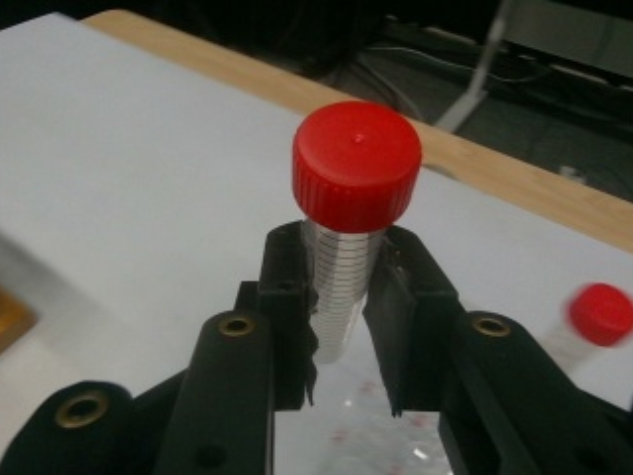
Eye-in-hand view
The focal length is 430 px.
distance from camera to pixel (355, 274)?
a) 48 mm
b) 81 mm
b)
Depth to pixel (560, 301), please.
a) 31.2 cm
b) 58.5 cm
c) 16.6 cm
a)
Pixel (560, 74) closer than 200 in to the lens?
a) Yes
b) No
a)
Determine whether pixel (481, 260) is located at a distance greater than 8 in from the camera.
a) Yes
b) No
a)
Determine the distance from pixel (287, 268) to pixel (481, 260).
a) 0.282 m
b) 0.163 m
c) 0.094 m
a)
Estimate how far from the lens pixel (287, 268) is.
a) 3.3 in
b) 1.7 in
a)
